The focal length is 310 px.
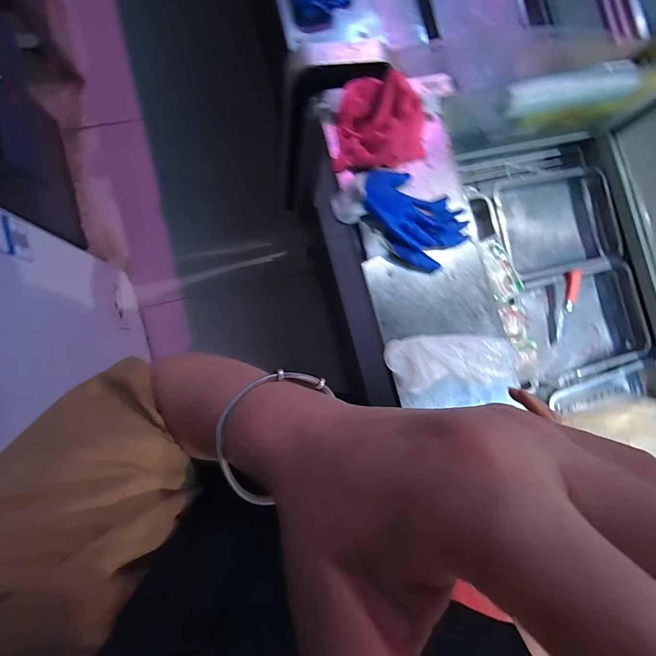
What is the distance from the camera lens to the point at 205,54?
135.2cm

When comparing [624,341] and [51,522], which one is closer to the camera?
[51,522]

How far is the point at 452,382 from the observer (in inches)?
22.25

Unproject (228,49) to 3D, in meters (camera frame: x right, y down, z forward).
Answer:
(-0.446, -1.246, 1.367)

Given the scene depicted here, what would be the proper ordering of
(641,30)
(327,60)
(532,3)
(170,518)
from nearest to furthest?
1. (170,518)
2. (327,60)
3. (641,30)
4. (532,3)

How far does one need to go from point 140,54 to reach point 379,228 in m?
1.516

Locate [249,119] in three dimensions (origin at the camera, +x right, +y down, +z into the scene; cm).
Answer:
(-37.2, -98.7, 144.7)

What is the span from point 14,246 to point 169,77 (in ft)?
3.472

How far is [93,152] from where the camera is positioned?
120.1cm

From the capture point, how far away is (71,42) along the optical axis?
1233 millimetres

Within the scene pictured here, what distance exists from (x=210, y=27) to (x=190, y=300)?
3.924ft

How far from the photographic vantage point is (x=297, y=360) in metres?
1.548

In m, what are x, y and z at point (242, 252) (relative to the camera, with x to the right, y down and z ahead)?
(-0.412, -0.363, 1.475)

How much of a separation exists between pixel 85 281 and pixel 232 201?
81.4cm

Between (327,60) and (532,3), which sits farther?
(532,3)

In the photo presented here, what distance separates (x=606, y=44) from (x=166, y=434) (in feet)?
4.178

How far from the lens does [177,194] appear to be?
1.363 metres

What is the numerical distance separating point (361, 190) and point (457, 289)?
0.261 m

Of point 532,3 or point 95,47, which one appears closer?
point 532,3

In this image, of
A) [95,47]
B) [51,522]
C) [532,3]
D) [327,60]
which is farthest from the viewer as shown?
[95,47]

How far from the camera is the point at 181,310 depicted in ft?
4.252

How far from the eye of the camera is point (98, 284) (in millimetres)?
985

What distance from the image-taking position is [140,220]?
1.283 metres
